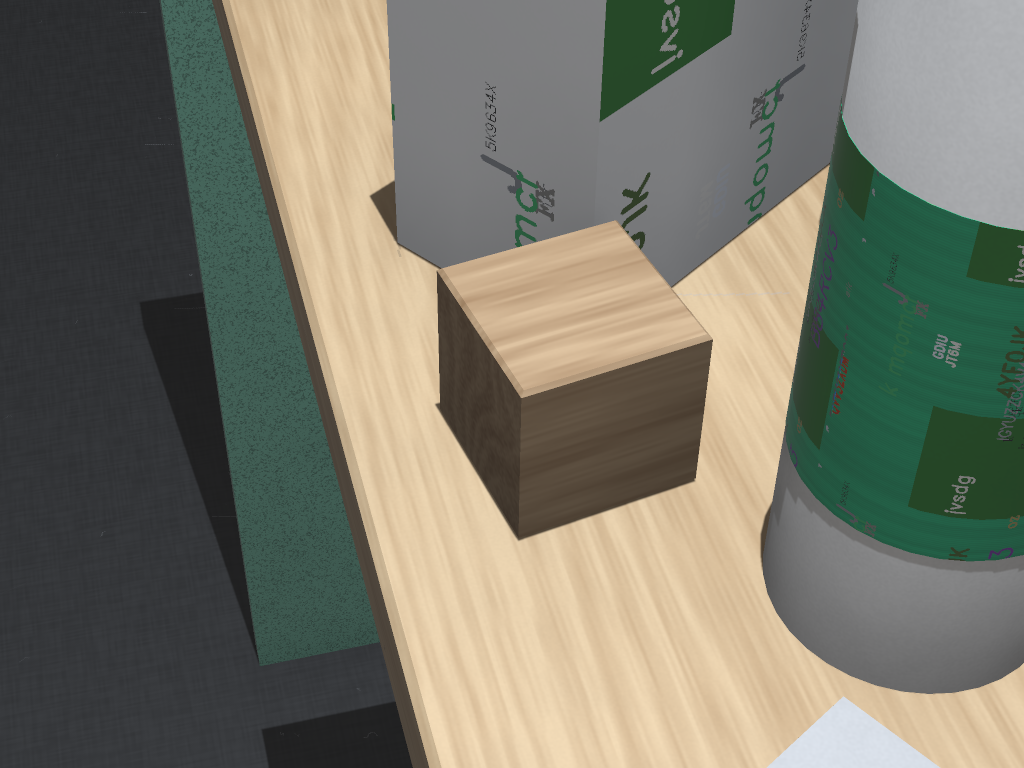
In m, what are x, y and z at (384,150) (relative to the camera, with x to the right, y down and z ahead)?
(-0.035, -0.064, 0.464)

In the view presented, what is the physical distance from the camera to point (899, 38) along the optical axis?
25.0cm

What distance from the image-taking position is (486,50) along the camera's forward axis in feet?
1.217

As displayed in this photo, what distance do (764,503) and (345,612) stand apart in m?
0.786

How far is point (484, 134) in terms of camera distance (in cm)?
38.7

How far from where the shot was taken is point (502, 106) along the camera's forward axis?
377mm

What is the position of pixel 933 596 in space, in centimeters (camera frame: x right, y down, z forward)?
(7.8, 3.9, 31.3)

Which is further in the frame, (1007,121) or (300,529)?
(300,529)

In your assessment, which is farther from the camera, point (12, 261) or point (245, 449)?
point (12, 261)

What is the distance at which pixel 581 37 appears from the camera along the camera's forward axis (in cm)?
34.8

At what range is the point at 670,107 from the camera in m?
0.379

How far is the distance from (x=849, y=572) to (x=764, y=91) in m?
0.141

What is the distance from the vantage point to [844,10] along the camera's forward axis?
0.424 m

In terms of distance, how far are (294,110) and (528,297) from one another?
0.153 m

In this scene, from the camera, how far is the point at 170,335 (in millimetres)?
1386

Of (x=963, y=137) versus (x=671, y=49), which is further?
(x=671, y=49)

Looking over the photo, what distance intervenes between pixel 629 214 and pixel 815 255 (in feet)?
0.305

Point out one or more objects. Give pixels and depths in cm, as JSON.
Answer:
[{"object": "cube", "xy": [571, 375], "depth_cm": 33.5}]
